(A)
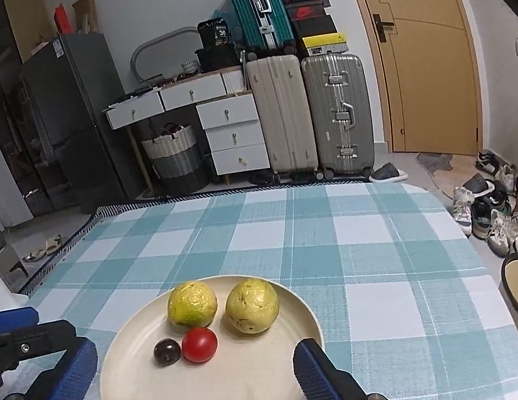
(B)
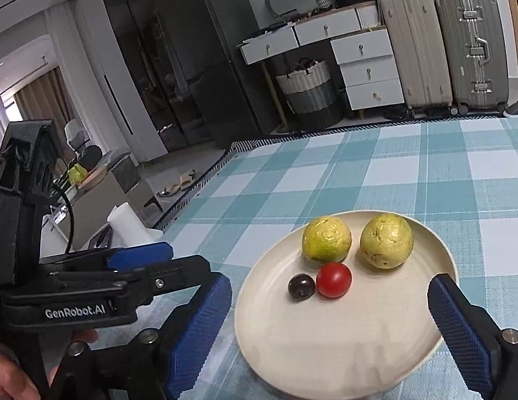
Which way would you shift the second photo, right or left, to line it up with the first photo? left
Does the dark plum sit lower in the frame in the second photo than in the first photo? no
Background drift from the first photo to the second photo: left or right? right
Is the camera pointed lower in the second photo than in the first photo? yes
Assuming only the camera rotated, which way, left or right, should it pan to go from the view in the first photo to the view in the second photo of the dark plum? left
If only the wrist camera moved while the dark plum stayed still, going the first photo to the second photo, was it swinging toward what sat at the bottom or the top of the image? the bottom
